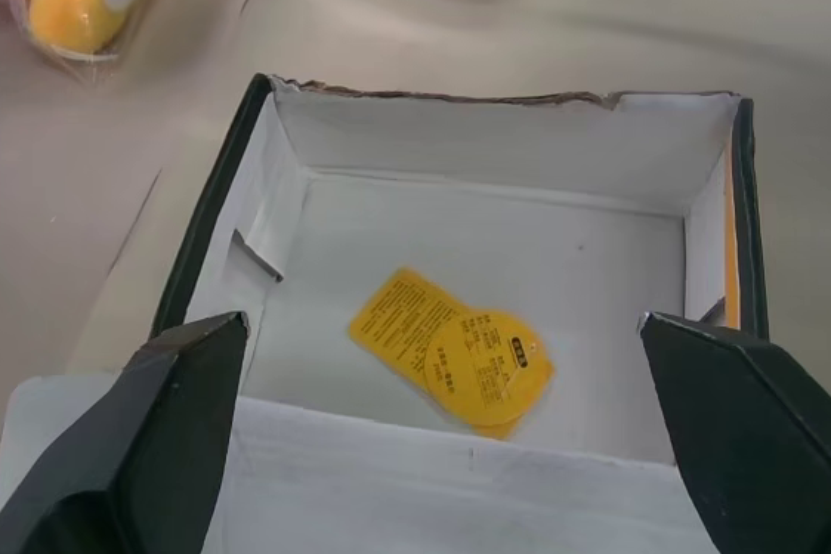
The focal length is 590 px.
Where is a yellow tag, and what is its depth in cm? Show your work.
Position in the image: (488, 368)
Opposite edges: (445, 325), (528, 409)
Size in pixels = sqrt((528 - 445)^2 + (409 - 325)^2) = 118 px
Actual size ≈ 4.3 cm
Distance = focal length * actual size / size in pixels = 590 * 4.3 / 118 = 21.5 cm
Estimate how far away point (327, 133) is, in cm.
24.0
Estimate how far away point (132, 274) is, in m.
0.25
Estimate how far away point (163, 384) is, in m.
0.07
